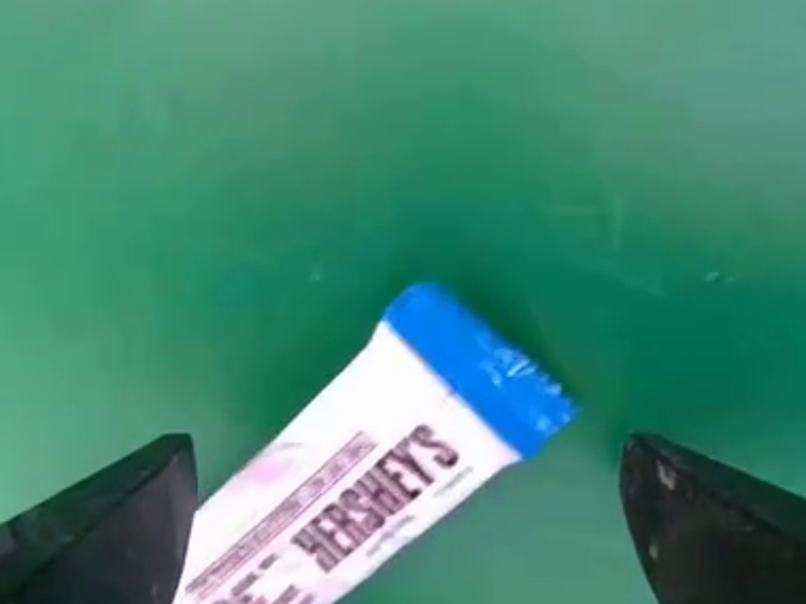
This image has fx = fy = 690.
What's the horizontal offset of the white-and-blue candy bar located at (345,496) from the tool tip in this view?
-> Left: 0.5 inches.
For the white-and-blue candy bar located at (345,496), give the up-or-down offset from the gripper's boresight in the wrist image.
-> Down: 0.2 inches.
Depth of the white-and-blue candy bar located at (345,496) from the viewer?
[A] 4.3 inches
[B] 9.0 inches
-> A
